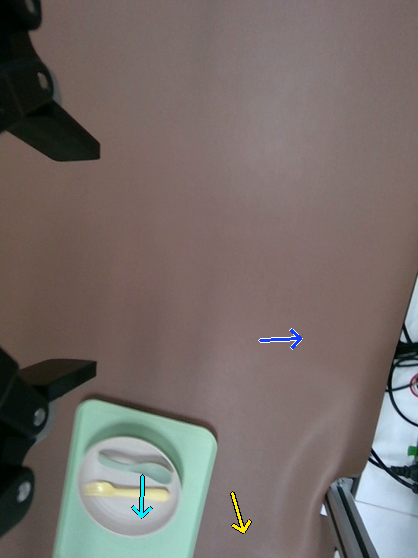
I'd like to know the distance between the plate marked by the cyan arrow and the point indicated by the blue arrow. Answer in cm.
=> Roughly 45.2 centimeters in a straight line.
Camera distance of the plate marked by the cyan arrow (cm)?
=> The plate marked by the cyan arrow sits about 63.3 centimeters away.
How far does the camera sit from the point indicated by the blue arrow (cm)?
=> 57.6 centimeters.
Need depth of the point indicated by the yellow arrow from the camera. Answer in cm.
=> About 62.8 centimeters.
